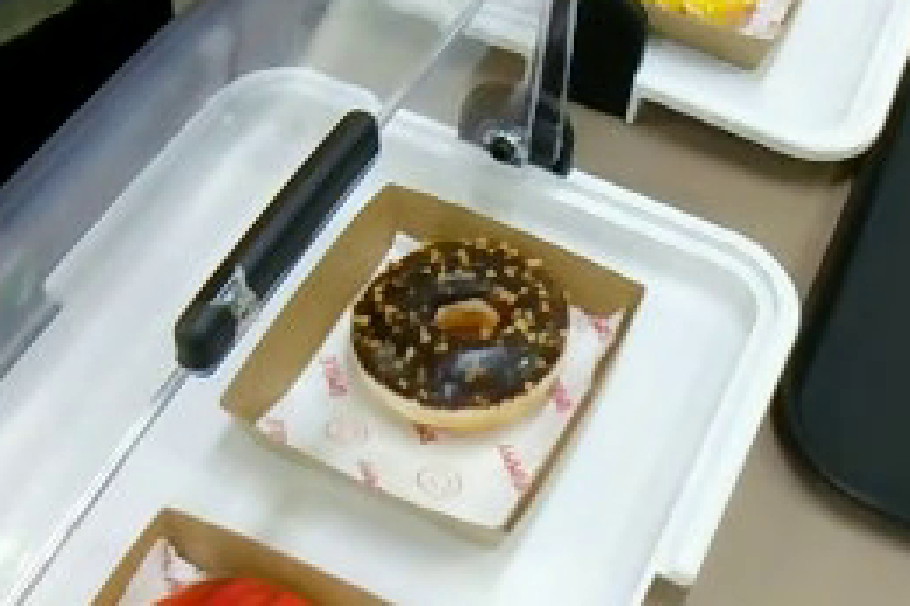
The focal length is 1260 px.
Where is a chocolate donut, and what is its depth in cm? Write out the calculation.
Location: (460, 324)
Edge pixels: (351, 334), (565, 334)
Size in the image = 565 - 351 = 214 px
Real size ~ 9.1 cm
Depth = focal length * real size / size in the image = 1260 * 9.1 / 214 = 53.6 cm
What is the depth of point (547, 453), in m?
0.528
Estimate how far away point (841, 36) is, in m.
0.703
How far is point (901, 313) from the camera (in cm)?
60.2
